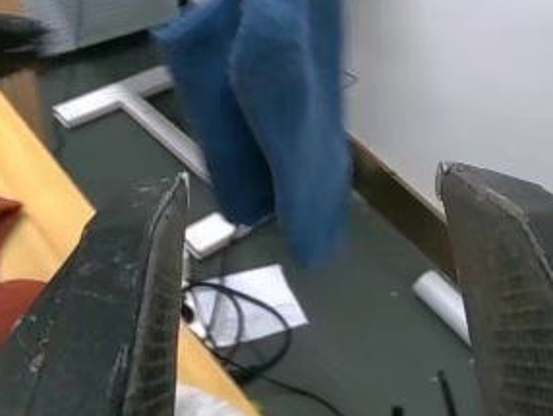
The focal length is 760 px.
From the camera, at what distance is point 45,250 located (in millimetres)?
397

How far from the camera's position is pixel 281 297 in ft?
3.970

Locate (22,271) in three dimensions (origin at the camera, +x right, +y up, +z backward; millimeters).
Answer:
(-128, -32, -384)

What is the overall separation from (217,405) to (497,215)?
0.264 metres

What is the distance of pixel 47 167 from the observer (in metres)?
0.446

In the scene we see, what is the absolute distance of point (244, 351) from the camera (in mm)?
1134

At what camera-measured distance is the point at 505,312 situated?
8.4cm

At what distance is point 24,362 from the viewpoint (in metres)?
0.067

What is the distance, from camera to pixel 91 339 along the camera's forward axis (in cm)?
6.9

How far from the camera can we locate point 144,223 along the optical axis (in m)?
0.082

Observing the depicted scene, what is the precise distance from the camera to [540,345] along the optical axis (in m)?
0.074

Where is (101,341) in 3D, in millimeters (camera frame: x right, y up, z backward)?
(-16, -12, -68)

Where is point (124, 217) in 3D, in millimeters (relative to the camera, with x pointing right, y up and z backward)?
(-17, -1, -83)
